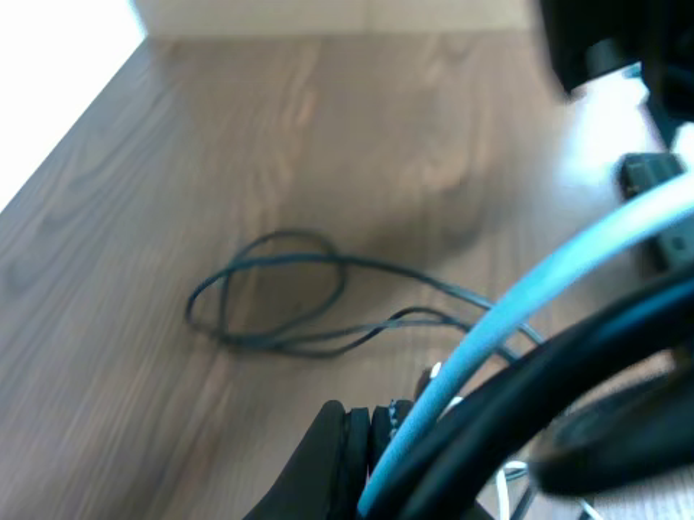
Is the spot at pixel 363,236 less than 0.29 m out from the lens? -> No.
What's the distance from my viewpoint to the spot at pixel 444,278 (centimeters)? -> The spot at pixel 444,278 sits about 45.7 cm away.
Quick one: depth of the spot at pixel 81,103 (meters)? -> Close to 0.719 m.
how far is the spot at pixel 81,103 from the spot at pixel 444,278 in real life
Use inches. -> ~24.1 in
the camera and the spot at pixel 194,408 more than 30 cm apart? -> Yes.
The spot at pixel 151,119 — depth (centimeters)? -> The depth is 69.4 cm.
